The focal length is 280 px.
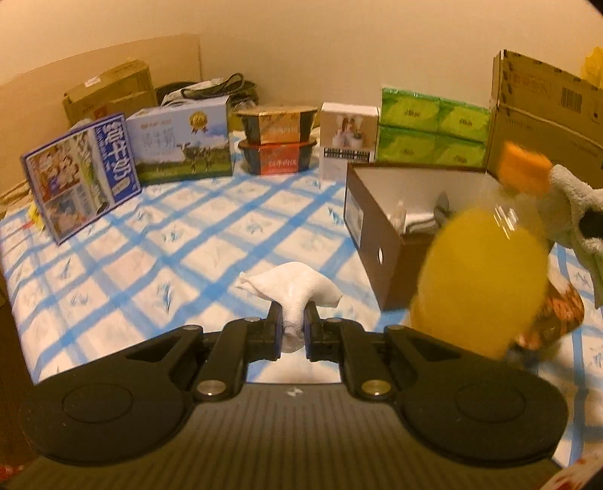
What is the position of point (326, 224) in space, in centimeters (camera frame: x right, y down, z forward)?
(6.1, -2.7, 53.4)

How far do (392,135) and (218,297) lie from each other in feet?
1.583

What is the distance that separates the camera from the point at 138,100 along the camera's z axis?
91.4cm

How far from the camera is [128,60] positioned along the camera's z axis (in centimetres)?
106.8

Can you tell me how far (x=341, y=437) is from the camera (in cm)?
4.4

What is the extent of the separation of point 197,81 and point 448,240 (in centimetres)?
181.3

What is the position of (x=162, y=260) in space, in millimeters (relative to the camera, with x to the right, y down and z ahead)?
(-228, 38, 447)

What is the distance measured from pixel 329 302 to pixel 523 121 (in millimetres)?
606

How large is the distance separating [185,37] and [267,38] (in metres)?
0.571

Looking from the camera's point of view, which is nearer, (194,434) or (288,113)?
(194,434)

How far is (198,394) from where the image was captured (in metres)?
0.055

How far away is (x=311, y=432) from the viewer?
0.046m

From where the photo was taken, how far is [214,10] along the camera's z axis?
119.3 cm

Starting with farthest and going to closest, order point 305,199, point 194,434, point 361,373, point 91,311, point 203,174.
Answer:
point 203,174
point 305,199
point 91,311
point 361,373
point 194,434

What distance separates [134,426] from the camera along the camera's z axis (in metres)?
0.040

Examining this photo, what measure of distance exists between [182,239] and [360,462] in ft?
1.669

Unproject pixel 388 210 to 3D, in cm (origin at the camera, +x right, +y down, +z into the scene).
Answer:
(19.3, -5.8, 55.3)

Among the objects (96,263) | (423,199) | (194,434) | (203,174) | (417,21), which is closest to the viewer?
(194,434)

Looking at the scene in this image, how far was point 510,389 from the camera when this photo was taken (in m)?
0.047

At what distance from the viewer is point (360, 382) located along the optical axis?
6.1cm

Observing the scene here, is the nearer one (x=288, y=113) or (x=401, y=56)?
(x=288, y=113)

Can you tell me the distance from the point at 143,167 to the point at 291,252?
501 mm
